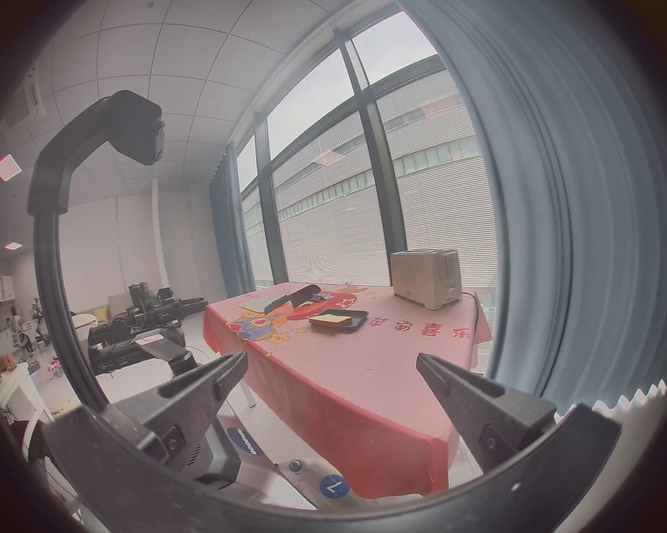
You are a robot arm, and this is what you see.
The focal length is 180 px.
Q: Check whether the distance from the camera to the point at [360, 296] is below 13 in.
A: No
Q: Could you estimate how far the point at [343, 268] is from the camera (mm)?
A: I'd estimate 1477 mm.
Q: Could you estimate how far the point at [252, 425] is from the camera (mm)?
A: Estimated at 818 mm.
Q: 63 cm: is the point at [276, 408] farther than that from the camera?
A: No
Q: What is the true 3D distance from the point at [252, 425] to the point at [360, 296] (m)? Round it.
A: Looks like 1.05 m.
